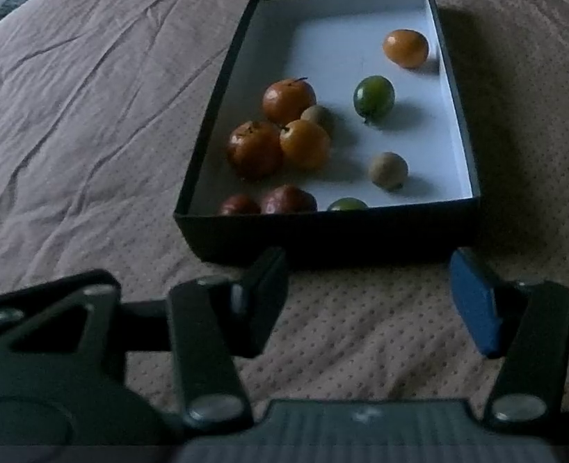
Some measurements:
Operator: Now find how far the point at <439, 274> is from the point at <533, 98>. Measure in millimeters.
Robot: about 184 mm
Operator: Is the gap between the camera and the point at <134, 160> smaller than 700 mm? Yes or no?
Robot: yes
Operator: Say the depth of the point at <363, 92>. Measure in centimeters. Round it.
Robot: about 36 cm
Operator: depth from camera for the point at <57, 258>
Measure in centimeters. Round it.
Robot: about 35 cm
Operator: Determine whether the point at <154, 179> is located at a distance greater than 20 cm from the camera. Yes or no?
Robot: yes
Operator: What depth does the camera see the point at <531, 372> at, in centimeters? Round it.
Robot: about 6 cm
